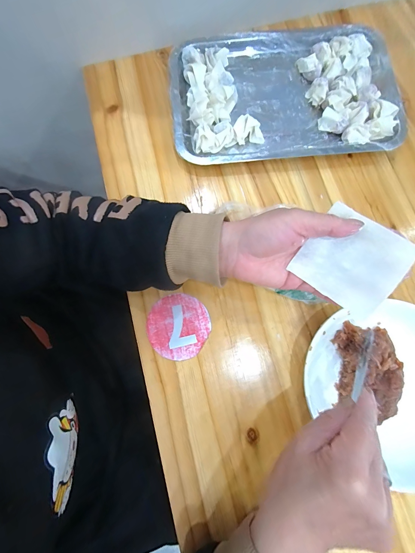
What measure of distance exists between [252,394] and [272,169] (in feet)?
0.928

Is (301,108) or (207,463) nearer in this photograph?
(207,463)

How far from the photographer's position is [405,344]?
305mm

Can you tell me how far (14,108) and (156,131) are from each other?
280 mm

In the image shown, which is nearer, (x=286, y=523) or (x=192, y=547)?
(x=286, y=523)

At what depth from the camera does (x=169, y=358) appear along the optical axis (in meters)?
0.308

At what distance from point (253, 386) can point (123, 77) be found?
0.450 meters

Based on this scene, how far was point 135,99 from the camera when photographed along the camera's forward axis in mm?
365

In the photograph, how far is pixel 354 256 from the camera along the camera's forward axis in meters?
0.239

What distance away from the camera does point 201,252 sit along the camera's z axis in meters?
0.241

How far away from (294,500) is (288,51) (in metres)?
0.524

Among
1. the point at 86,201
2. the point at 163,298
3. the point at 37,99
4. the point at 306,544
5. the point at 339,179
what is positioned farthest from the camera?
the point at 37,99

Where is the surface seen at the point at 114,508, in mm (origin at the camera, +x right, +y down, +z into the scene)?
(-124, 307, 366)

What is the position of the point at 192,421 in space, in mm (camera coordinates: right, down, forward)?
(-17, 157, 296)

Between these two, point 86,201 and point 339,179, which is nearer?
point 86,201

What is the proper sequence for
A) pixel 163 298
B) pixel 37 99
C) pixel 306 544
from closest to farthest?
pixel 306 544, pixel 163 298, pixel 37 99

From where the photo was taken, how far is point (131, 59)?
374 millimetres

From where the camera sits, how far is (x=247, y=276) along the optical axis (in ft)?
0.809

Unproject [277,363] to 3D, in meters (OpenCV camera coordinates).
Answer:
(0.079, 0.098, 0.311)

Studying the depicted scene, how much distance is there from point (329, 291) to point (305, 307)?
0.078 m

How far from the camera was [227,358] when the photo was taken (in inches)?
12.26

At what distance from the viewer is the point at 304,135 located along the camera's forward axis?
0.358m

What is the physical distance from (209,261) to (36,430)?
18.9 centimetres
